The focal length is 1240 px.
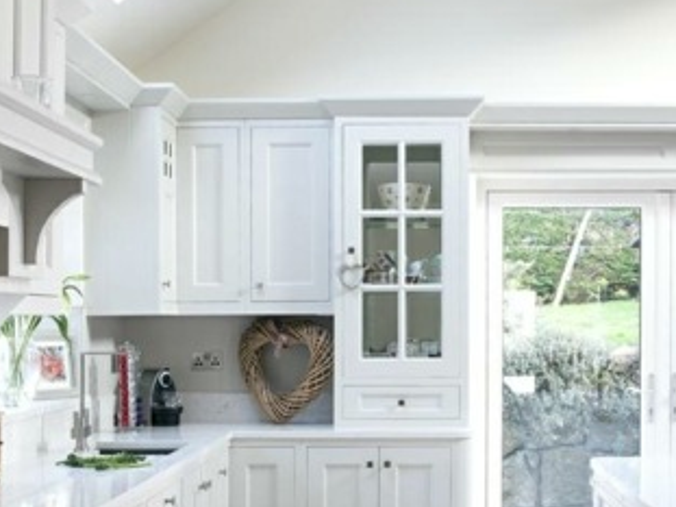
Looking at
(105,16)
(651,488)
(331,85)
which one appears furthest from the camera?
(331,85)

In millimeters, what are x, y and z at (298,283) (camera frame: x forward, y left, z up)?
(5562, 175, -139)

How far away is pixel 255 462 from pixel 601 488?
1.73 metres

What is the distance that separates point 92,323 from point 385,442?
1.39m

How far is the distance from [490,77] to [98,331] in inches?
85.7

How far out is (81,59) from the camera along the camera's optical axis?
449 centimetres

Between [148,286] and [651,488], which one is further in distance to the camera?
[148,286]

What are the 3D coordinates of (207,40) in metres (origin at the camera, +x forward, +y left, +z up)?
(5.98, 0.62, 1.01)

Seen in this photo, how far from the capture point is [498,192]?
19.9ft

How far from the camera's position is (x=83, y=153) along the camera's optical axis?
114 inches

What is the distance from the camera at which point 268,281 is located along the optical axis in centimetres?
557

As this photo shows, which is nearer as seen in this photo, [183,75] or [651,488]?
[651,488]

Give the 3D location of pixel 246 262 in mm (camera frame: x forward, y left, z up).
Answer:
(5571, 409, -41)

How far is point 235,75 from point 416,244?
1.24m

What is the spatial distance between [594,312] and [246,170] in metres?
1.84

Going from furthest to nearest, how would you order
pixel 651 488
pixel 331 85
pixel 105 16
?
pixel 331 85
pixel 105 16
pixel 651 488

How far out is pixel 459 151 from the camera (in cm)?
546

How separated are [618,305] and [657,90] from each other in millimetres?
1044

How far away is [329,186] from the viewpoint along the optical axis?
18.2 ft

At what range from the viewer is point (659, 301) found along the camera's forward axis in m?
6.01

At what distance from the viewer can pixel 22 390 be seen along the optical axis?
173 inches

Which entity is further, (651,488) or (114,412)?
(114,412)

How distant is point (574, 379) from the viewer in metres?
6.02
